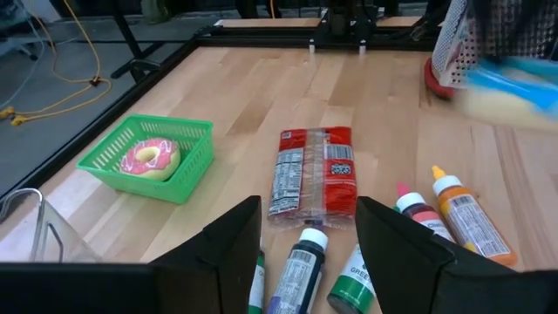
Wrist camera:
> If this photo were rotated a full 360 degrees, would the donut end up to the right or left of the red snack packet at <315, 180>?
left
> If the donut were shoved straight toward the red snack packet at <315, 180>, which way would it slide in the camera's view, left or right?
right
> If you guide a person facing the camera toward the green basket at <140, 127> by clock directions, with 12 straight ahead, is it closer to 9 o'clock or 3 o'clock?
3 o'clock
